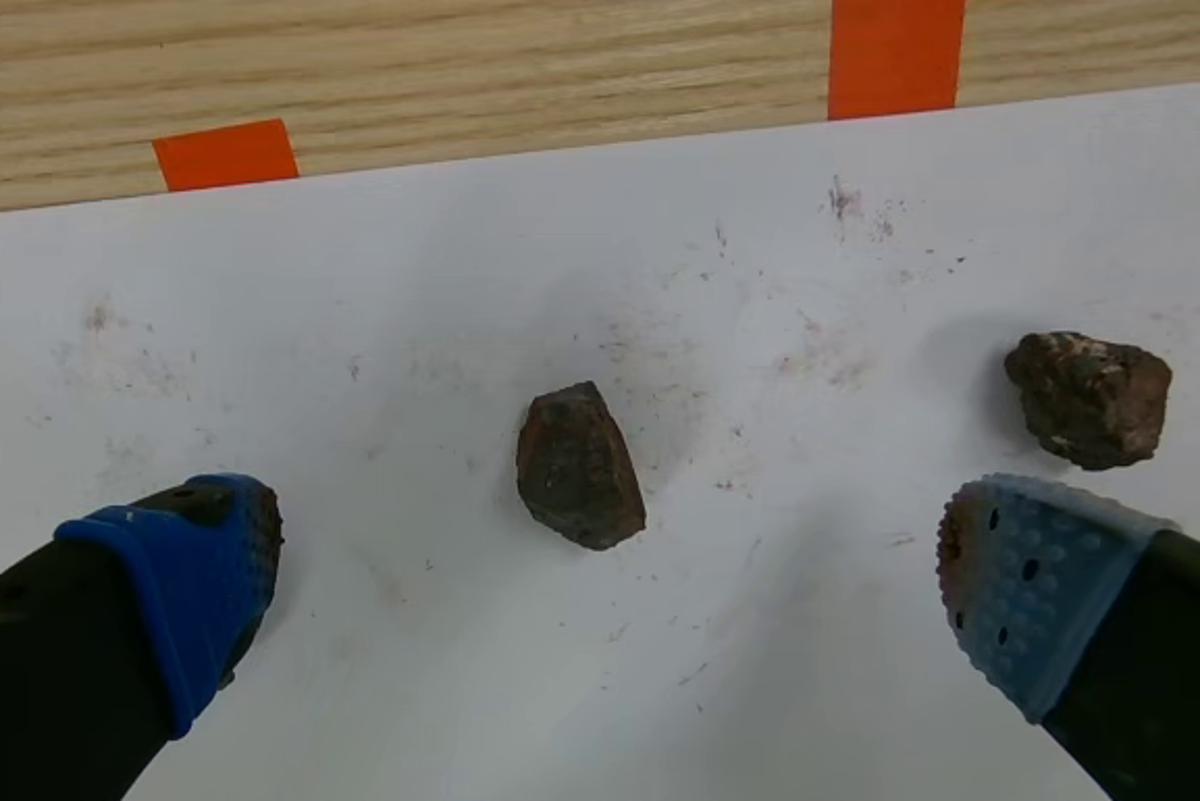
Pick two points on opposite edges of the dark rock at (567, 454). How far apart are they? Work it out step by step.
Physical span ≈ 2.8 cm
Opposite edges: (547, 393), (599, 549)
Apparent span = √((599 − 547)² + (549 − 393)²) = 164 px
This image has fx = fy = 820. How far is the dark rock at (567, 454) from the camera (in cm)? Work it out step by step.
Depth = focal length × physical span ÷ apparent span = 820 × 2.8 ÷ 164 = 14.0 cm
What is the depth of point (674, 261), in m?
0.133
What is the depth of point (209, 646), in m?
0.097
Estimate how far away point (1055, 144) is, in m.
0.129
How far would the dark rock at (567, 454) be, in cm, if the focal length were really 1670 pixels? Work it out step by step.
Depth = focal length × physical span ÷ apparent span = 1670 × 2.8 ÷ 164 = 28.5 cm
